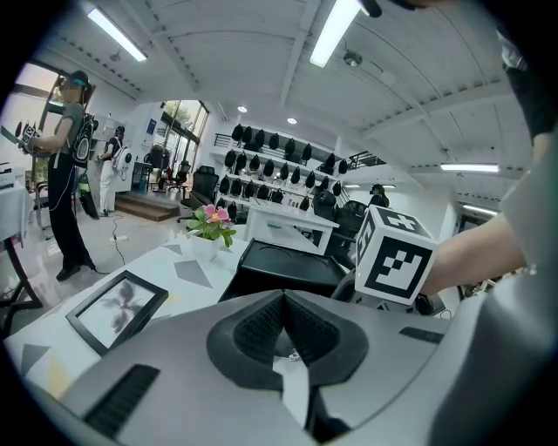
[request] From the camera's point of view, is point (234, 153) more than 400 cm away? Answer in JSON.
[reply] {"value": false}
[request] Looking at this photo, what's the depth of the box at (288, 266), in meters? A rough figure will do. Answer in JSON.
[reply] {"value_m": 0.28}
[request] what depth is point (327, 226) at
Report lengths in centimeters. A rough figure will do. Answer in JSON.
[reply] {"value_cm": 84}
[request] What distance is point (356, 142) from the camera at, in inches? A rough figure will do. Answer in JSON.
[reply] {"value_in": 97}
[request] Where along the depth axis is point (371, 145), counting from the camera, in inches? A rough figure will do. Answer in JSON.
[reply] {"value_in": 99}
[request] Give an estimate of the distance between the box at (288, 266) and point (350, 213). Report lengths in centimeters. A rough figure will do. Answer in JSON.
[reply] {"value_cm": 154}
